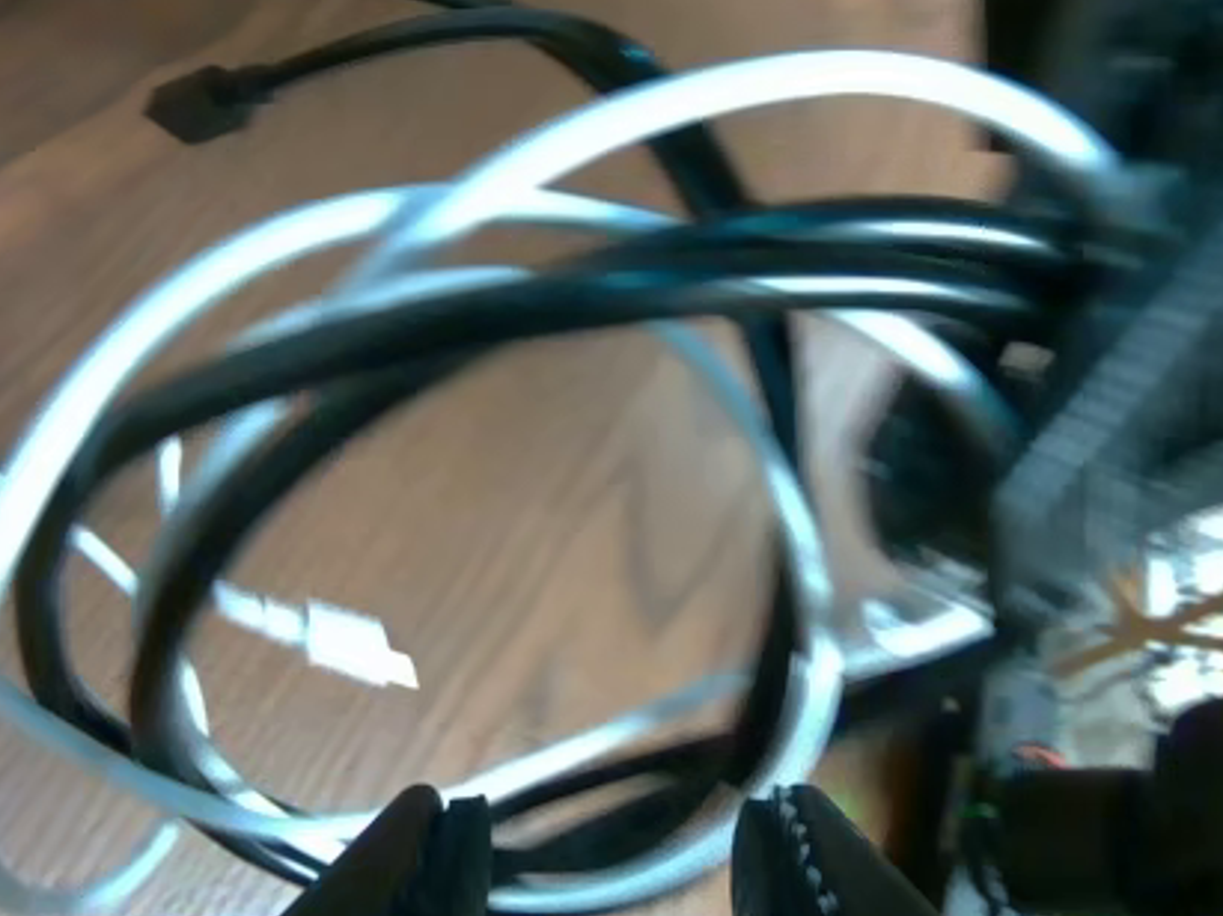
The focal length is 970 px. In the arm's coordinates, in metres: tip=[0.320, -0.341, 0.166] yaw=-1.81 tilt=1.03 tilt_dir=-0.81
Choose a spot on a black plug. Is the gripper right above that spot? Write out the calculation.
Black plug: at (200, 105)
Spot straight below the gripper: (101, 839)
Offset right in the image ~ -0.010 m (measured parallel to the ground, though from here the point appears right of the landing spot)
Offset up in the image ~ 0.197 m
Image right, in the arm's axes = (cos(yaw), sin(yaw)) = (cos(-1.81), sin(-1.81)) = (-0.237, -0.972)
Image up, in the arm's axes = (-sin(yaw), cos(yaw)) = (0.972, -0.237)
Move = offset right * image right + offset up * image up = -0.010 * (-0.237, -0.972) + 0.197 * (0.972, -0.237) = (0.194, -0.037) m
Goal = tip + move = (0.320, -0.341) + (0.194, -0.037) = (0.514, -0.378) m
Distance to move = sqrt(0.194**2 + (-0.037)**2) = 0.197 m
Lined up (within 0.02 m)? 0.197 >= 0.02, so no
